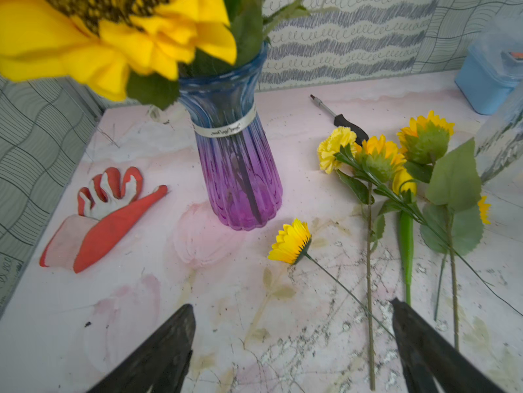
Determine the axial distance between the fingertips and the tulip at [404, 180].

Roughly 0.243 metres.

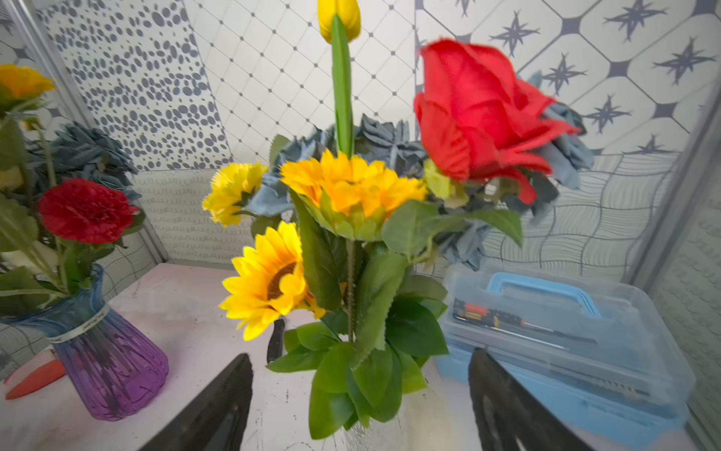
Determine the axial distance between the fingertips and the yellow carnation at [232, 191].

Roughly 0.161 metres.

